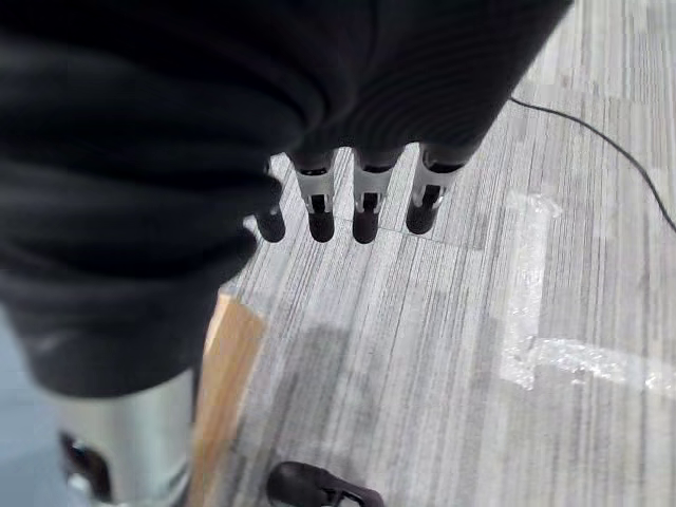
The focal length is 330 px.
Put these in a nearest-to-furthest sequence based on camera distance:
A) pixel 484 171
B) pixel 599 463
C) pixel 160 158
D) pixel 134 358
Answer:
pixel 160 158 < pixel 134 358 < pixel 599 463 < pixel 484 171

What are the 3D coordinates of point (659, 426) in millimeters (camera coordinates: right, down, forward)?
(525, 240, 507)

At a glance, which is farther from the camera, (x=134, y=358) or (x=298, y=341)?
(x=298, y=341)

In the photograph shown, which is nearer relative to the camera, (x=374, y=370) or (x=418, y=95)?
(x=418, y=95)

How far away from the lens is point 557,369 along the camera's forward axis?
0.564 m

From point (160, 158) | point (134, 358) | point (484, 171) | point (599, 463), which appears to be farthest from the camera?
point (484, 171)

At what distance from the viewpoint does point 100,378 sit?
0.230 feet

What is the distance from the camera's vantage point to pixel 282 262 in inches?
27.52

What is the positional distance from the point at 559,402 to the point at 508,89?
624 mm

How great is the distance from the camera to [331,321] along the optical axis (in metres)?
0.644

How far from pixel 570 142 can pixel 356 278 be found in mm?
544

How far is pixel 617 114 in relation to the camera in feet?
2.233

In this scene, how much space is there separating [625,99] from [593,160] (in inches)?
6.01

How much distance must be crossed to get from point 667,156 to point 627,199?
0.109 metres

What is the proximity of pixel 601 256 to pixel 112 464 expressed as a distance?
2.530 feet

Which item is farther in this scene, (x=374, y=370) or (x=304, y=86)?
(x=374, y=370)

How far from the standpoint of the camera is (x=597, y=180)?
2.190ft

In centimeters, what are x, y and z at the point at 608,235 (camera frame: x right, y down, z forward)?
(53.8, -6.6, 62.2)

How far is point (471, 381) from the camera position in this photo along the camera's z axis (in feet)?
1.892

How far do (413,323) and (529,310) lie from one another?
0.666 ft

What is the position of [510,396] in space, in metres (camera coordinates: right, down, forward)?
(0.319, 0.210, 0.561)

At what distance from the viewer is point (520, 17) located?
0.200 feet

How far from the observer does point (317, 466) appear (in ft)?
1.850
